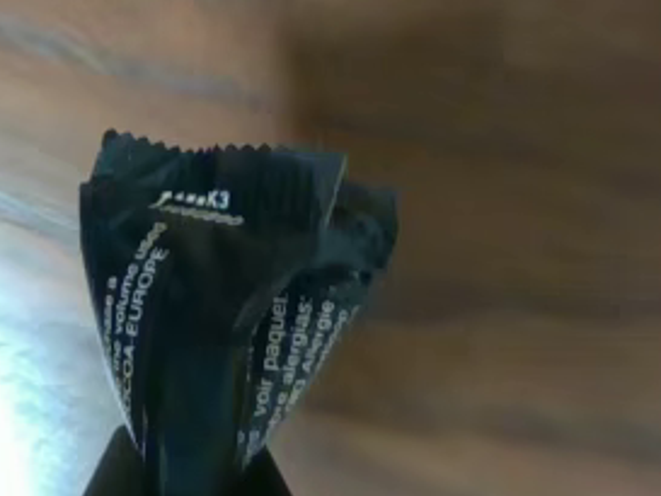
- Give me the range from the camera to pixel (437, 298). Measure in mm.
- Approx. 147 millimetres
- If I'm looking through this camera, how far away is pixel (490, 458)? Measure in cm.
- Approx. 15.3 centimetres
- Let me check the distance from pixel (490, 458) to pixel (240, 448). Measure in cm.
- Approx. 9.3 centimetres
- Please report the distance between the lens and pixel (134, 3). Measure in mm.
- Approx. 130 millimetres
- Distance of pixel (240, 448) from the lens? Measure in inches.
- Approx. 2.8 inches
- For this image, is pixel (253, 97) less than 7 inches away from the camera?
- Yes
